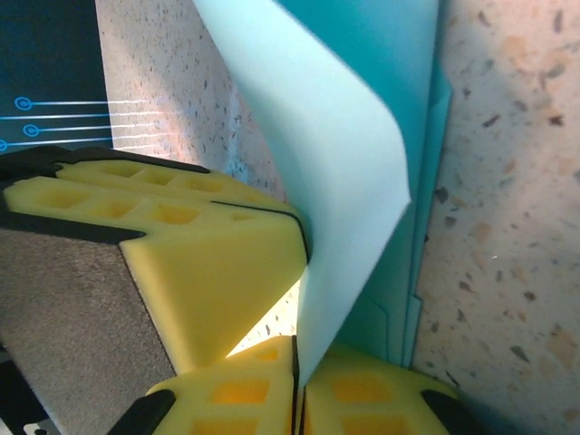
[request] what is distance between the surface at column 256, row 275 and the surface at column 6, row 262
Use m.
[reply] 0.045 metres
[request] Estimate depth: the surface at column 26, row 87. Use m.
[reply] 0.436 metres
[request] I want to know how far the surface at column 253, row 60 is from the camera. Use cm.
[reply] 7.9 centimetres
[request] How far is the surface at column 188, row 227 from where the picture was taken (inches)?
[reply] 2.8 inches
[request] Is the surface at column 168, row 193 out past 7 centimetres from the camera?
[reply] Yes
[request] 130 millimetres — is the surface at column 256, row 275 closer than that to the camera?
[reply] Yes
